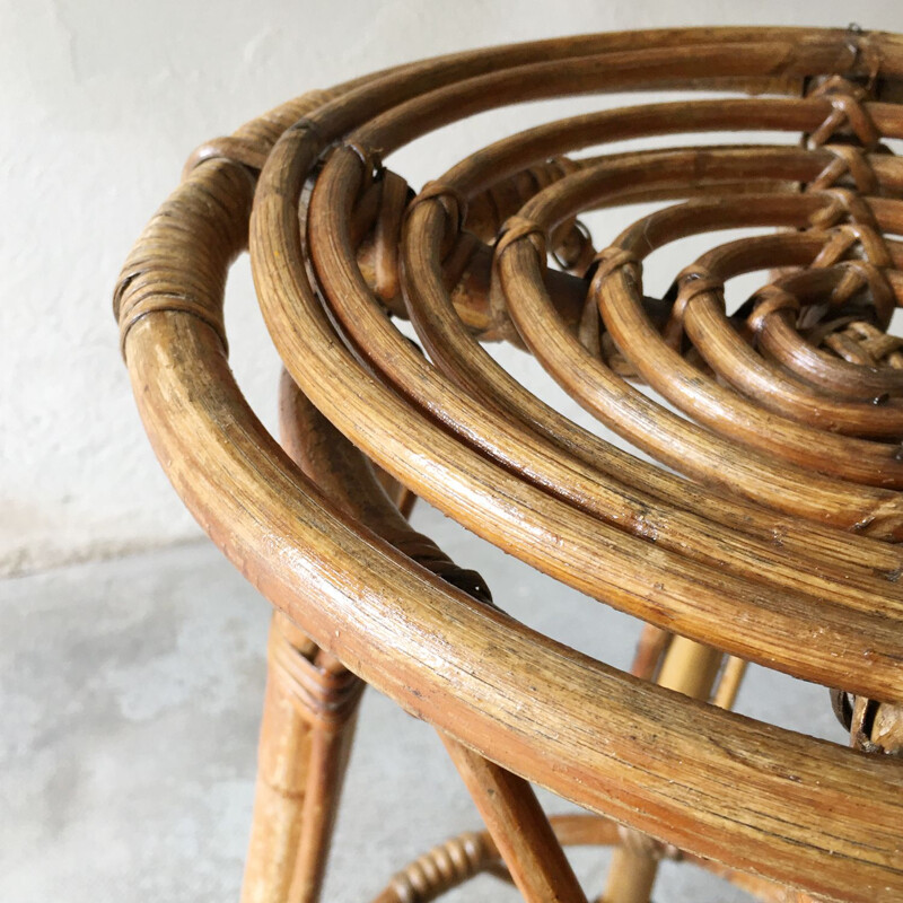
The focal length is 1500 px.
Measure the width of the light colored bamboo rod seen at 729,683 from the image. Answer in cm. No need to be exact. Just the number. 1
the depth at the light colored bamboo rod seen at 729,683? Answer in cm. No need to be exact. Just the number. 74
